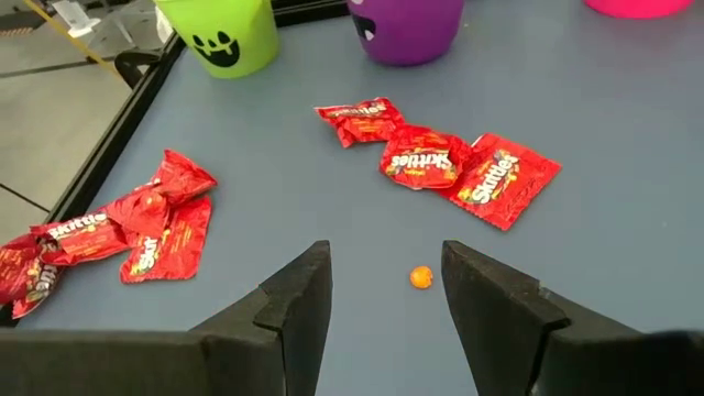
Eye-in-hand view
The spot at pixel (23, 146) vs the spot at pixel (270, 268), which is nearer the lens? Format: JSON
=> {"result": "spot at pixel (270, 268)"}
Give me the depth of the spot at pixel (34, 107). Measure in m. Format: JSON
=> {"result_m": 2.380}
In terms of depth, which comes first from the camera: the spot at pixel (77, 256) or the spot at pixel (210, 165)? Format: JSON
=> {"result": "spot at pixel (77, 256)"}
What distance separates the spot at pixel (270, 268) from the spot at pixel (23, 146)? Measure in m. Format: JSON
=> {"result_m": 2.661}
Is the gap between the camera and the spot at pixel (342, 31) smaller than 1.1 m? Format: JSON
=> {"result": true}
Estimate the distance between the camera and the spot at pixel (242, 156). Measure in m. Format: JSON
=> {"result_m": 0.380}
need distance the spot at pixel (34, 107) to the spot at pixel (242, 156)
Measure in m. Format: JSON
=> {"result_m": 2.918}
